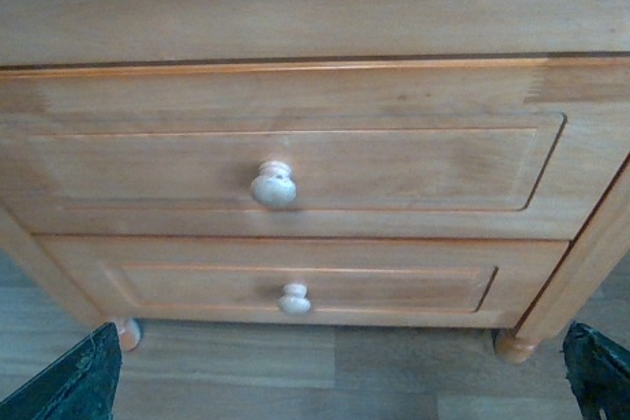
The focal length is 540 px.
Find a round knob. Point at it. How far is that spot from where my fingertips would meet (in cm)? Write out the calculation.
Where the fingertips would meet: pixel (331, 337), depth ≈ 10.0 cm
Round knob: pixel (274, 188), depth ≈ 28.6 cm
Forward = object depth - fingertip depth = 28.6 - 10.0 = 18.6 cm
Right of the fingertips ≈ -1.5 cm
Down from the fingertips ≈ -3.6 cm
Total distance = sqrt(forward^2 + right^2 + down^2) = sqrt(18.6^2 + (-1.5)^2 + (-3.6)^2) = 19.0 cm
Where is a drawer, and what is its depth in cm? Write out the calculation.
Pixel: (362, 282)
Edges: (73, 279), (541, 284)
Span in the image = sqrt((541 - 73)^2 + (284 - 279)^2) = 468 px
Real span ≈ 36.4 cm
Distance from the camera = focal length * real span / span in the image = 540 * 36.4 / 468 = 42.0 cm
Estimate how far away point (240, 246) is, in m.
0.376
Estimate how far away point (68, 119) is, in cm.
28.0
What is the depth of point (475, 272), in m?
0.386
